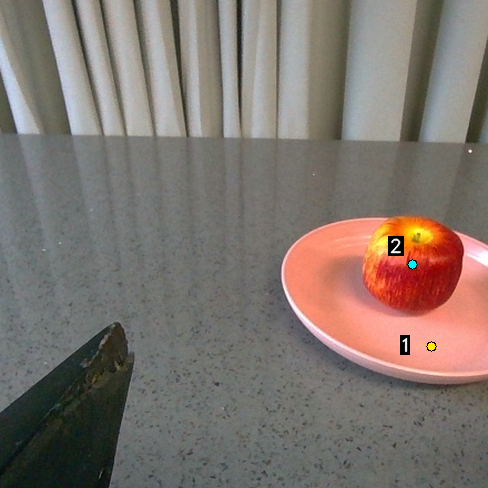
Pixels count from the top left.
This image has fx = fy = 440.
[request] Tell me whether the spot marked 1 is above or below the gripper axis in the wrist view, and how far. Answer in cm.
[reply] 15.3 down
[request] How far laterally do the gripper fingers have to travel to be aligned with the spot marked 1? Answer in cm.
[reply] 10.9 right
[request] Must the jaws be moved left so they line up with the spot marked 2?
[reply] no
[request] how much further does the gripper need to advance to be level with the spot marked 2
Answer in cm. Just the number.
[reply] 17.4
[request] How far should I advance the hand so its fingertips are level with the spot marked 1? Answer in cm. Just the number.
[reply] 15.2
